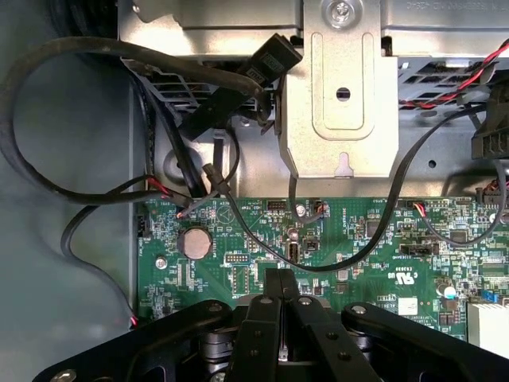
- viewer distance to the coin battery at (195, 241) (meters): 0.208
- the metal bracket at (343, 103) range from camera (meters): 0.132
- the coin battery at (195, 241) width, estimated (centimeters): 2.3
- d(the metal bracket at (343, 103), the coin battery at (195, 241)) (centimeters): 12.9
